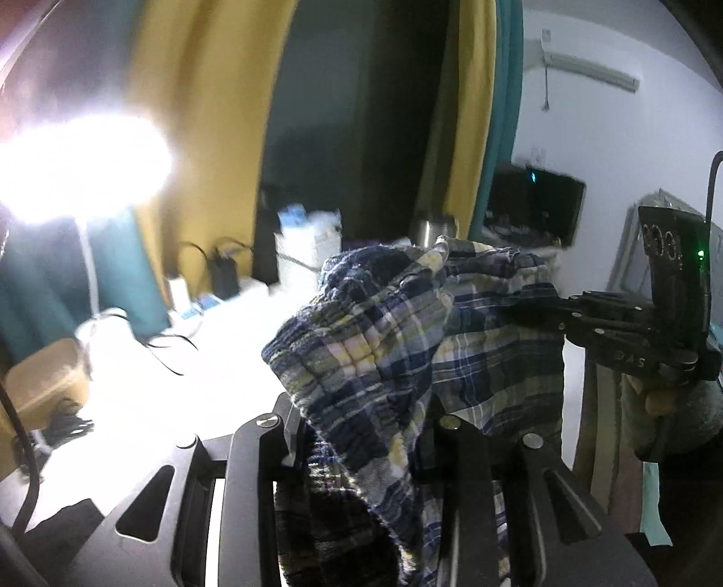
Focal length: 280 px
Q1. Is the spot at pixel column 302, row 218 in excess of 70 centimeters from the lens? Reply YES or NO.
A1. NO

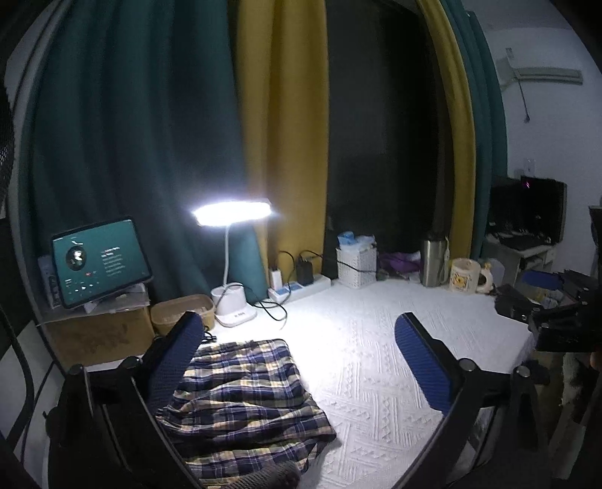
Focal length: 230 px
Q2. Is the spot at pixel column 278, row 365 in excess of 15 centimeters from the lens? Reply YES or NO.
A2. YES

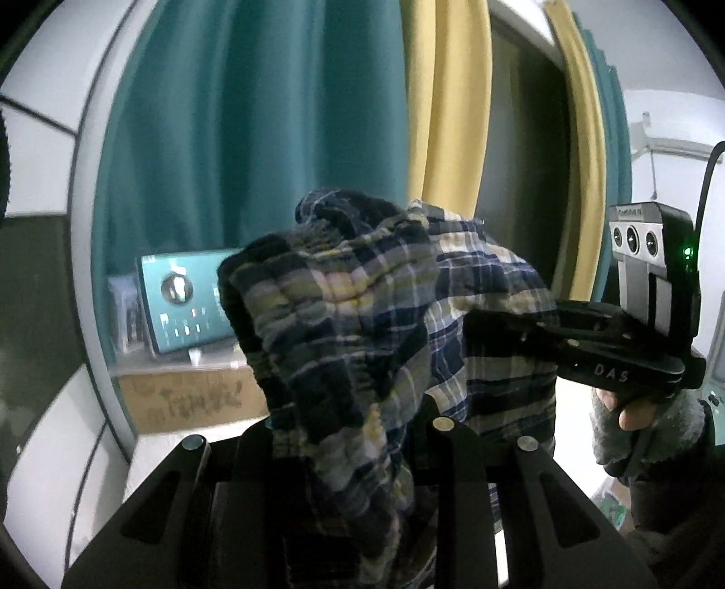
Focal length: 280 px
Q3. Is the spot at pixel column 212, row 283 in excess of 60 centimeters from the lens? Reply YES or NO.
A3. NO

